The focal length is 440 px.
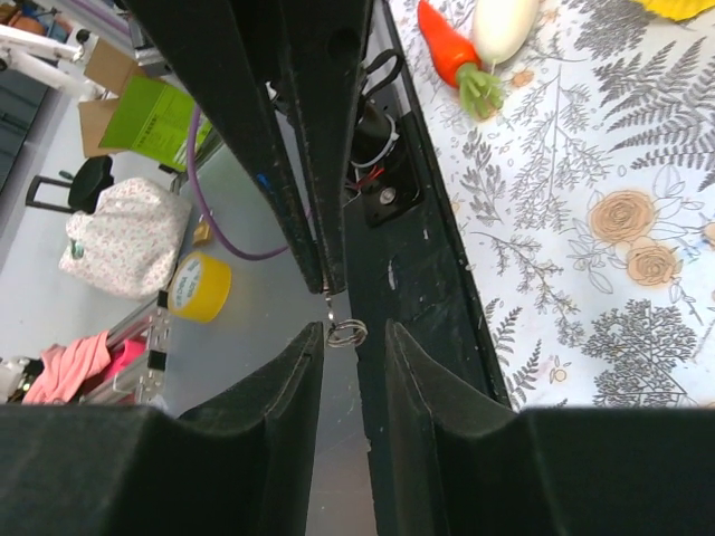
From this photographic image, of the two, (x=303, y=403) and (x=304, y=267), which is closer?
(x=303, y=403)

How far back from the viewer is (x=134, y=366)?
0.701m

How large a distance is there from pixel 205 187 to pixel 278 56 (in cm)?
77.4

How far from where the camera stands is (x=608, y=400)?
26.6cm

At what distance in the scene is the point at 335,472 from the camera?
1.263ft

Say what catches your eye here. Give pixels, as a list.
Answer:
- key [346,331]

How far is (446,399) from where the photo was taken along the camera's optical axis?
0.081m

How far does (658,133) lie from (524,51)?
162 mm

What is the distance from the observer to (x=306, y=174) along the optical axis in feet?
0.395

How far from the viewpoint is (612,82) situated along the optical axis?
0.337 meters

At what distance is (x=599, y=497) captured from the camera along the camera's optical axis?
30mm

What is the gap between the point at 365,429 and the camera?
379 millimetres

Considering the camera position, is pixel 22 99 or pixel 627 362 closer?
pixel 627 362

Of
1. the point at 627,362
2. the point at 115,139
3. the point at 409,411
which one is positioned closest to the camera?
the point at 409,411

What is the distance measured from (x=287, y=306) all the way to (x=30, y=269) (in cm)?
208.8

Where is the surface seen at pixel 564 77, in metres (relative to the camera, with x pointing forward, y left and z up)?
(0.368, -0.175, 0.165)

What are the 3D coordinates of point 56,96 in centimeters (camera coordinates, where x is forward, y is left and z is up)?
(235.6, 163.7, 95.8)

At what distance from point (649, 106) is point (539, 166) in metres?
0.083
